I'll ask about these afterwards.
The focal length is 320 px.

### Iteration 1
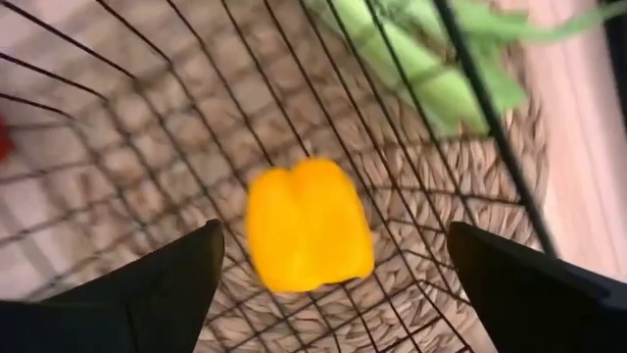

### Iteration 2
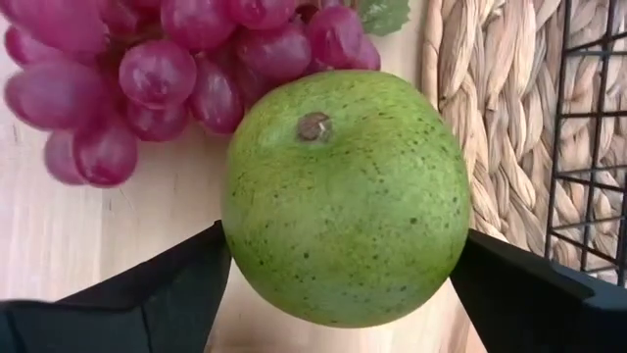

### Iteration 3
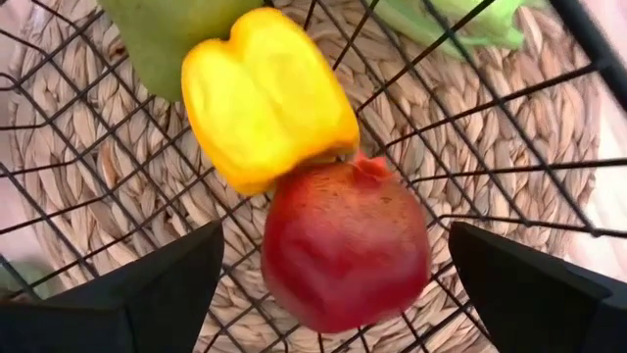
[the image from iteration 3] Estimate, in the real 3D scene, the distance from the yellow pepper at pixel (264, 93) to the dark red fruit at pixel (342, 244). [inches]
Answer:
roughly 2.4 in
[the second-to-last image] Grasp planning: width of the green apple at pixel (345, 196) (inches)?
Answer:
roughly 2.4 in
